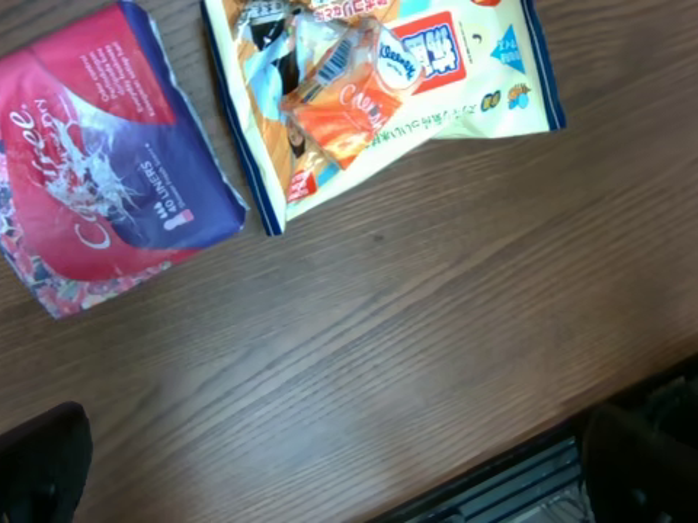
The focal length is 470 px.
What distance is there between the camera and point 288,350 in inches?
14.04

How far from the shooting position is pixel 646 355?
1.546 feet

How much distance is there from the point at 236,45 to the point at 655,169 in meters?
0.362

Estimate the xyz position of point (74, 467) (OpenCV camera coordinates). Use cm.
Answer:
(-5.3, 4.0, 8.8)

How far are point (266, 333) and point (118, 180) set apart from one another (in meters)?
0.156

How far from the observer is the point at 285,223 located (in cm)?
32.8

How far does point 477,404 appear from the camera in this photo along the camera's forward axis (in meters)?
0.424

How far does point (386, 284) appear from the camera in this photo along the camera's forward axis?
366 millimetres

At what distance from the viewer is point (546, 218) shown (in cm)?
39.5

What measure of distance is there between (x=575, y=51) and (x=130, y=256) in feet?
1.145

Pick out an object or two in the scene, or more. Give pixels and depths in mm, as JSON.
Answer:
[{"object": "red-and-purple packet", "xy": [80, 173], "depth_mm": 233}]

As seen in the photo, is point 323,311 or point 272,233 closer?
point 272,233

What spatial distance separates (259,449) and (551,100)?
339 mm

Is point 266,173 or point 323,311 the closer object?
point 266,173

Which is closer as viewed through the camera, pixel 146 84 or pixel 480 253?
pixel 146 84

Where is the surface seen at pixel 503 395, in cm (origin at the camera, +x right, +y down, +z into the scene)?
(13.9, 12.1, 43.0)

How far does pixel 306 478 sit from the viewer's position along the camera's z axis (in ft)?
1.280

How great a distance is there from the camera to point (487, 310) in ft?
1.315
